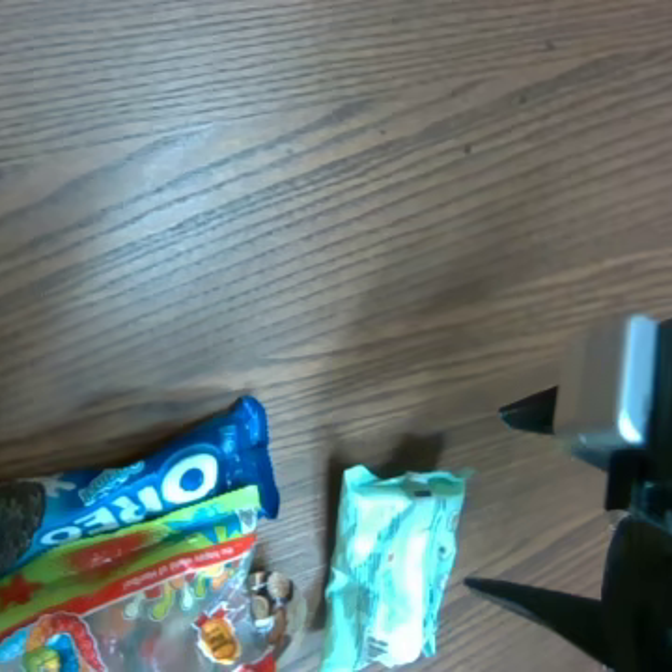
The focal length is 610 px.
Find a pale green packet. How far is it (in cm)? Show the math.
Location: (398, 512)
Edge pixels: (332, 560), (447, 578)
Span in pixels = √((447 - 332)² + (578 - 560)²) = 116 px
True span ≈ 6.5 cm
Depth = focal length · true span / span in pixels = 610 · 6.5 / 116 = 34.2 cm
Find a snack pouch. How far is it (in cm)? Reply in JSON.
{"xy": [30, 514], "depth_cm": 26.4}
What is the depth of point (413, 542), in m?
0.322
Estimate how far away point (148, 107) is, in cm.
29.1
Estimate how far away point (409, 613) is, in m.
0.322
